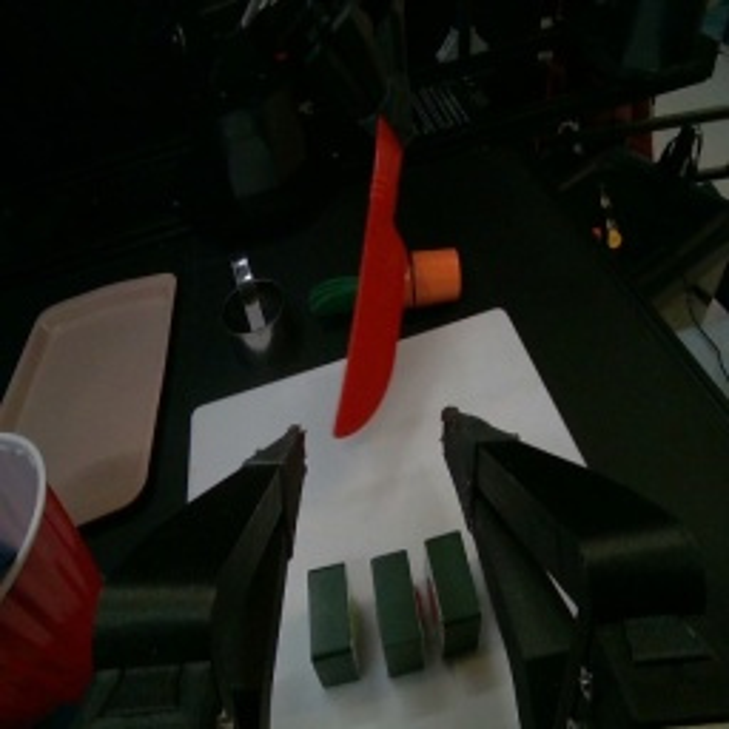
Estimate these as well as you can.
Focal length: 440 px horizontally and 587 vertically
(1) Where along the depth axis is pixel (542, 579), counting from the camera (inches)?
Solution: ~4 inches
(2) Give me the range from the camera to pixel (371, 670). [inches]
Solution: ~9 inches
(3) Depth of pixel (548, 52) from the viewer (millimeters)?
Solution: ~617 millimeters
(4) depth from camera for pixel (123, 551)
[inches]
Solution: ~11 inches
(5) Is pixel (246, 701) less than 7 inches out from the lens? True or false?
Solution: True
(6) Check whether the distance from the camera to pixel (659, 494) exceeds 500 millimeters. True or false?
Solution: False
